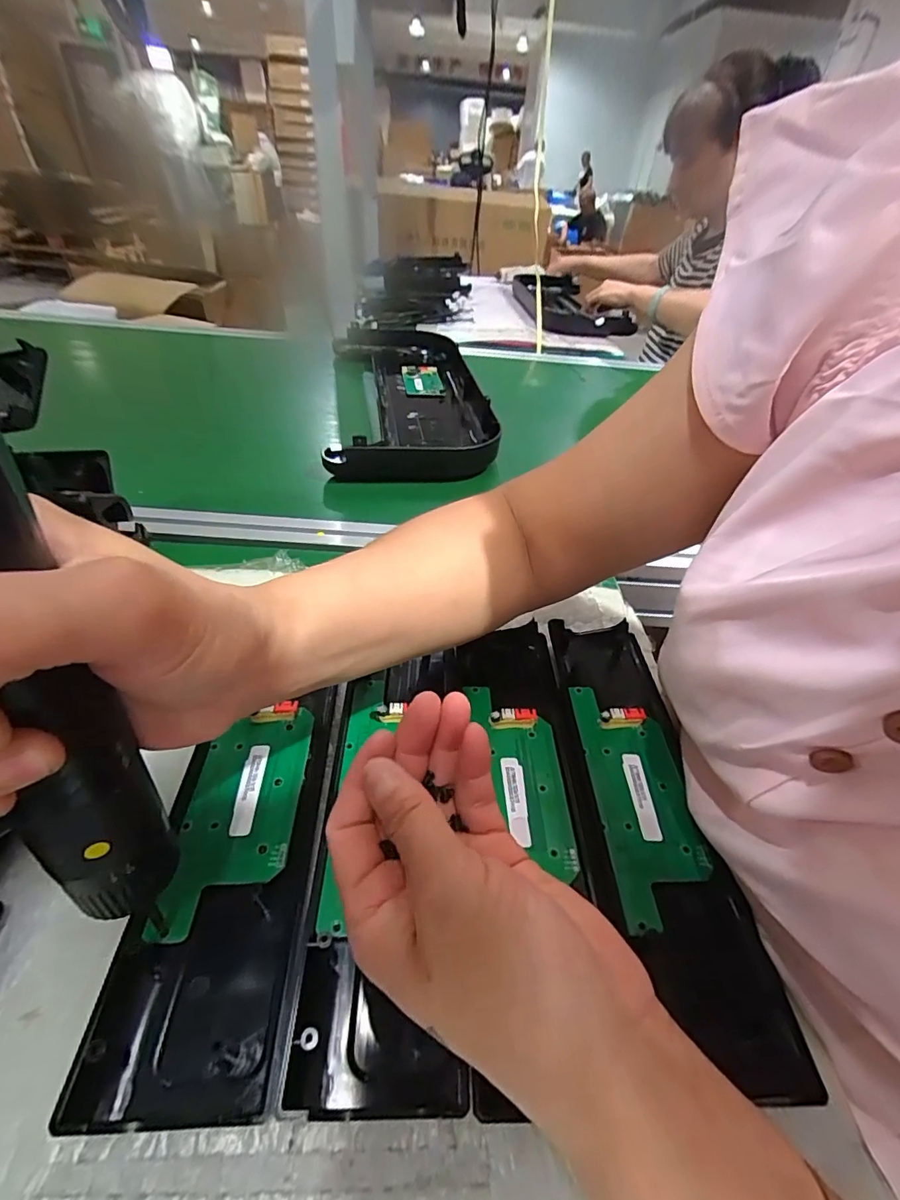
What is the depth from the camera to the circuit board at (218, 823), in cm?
24.9
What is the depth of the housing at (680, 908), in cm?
27.8
